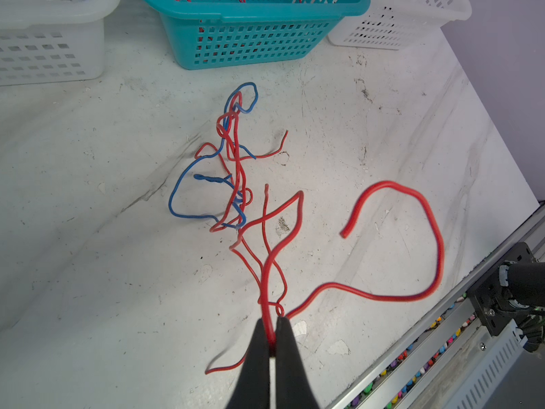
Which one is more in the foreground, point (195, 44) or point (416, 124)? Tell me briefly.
Looking at point (195, 44) and point (416, 124), what sits nearer the lens is point (195, 44).

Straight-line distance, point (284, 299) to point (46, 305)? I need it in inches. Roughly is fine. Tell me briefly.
distance from point (284, 299) to point (46, 305) is roughly 9 inches

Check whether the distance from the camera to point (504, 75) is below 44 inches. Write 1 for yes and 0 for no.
1

